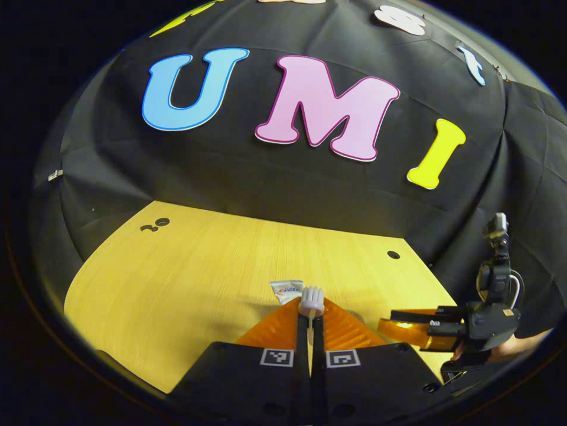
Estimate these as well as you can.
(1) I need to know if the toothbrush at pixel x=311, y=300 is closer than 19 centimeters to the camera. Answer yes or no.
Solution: yes
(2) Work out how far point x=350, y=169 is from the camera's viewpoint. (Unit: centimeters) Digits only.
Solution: 53.2
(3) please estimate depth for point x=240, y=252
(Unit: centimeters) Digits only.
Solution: 50.6
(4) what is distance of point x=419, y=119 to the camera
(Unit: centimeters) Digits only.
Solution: 41.3
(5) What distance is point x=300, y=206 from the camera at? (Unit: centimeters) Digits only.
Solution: 61.9
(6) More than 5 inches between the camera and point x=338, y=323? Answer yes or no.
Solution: no
